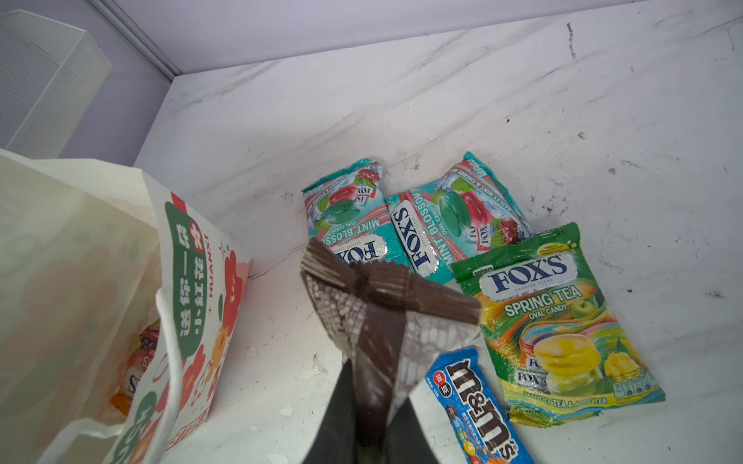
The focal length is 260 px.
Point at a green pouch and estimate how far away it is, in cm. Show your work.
Pixel: (550, 329)
Edge pixels: (490, 358), (612, 311)
Size in the image = sqrt((612 - 490)**2 + (358 - 311)**2) = 131 px
Physical size ~ 12.1 cm
Depth = focal length * physical size / size in the image = 260 * 12.1 / 131 = 24.0 cm
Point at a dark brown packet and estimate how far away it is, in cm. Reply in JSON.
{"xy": [382, 309], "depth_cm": 7.6}
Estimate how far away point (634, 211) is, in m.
0.295
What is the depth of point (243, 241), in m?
0.419
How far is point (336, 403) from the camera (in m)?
0.072
